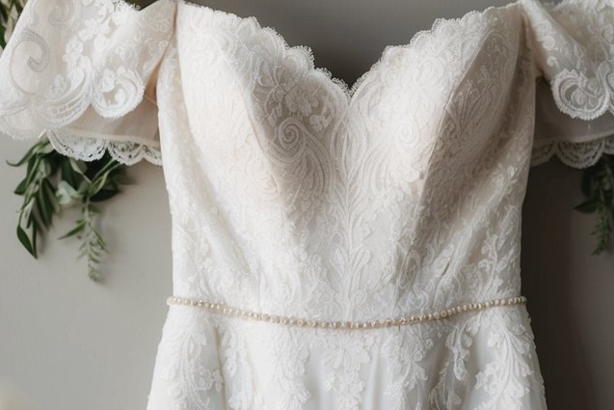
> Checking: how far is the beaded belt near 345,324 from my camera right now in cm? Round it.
101 cm
